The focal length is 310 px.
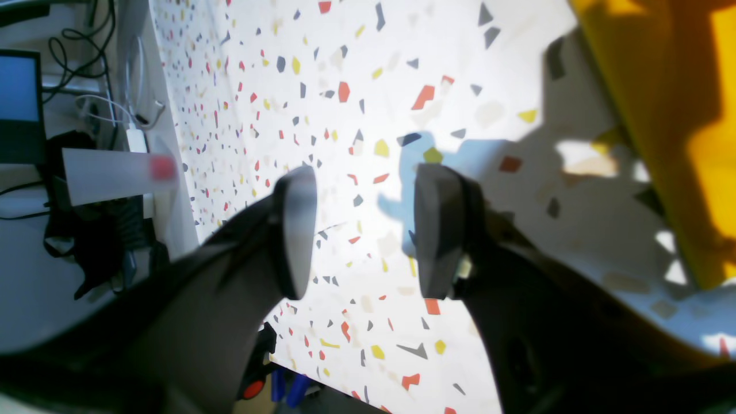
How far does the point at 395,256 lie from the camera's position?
0.20 metres

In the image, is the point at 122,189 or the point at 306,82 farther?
the point at 122,189

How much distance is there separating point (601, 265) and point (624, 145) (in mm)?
44

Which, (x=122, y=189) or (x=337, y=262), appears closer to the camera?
(x=337, y=262)

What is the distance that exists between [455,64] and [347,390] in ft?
0.83

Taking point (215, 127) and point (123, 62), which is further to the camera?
point (123, 62)

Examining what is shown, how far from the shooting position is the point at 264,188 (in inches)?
12.29

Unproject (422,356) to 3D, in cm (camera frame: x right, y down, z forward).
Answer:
(3.0, 9.0, 19.1)

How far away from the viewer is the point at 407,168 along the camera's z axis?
0.18 metres

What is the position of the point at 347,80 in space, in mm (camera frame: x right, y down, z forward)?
(-17, -85, 204)

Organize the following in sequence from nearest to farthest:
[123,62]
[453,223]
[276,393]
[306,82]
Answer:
1. [453,223]
2. [306,82]
3. [276,393]
4. [123,62]

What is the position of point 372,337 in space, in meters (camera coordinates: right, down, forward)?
(-0.001, 0.092, 0.224)

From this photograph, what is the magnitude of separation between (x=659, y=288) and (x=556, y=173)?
0.170 ft

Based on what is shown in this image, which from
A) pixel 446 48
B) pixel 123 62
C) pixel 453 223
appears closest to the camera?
pixel 453 223

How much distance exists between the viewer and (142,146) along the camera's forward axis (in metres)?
0.64

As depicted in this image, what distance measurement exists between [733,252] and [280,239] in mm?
134

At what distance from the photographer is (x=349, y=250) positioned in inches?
9.00

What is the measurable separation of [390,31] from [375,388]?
23.9cm

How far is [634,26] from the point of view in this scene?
99mm

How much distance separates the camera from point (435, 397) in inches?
7.43

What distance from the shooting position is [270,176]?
11.74 inches

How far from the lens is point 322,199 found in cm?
24.4
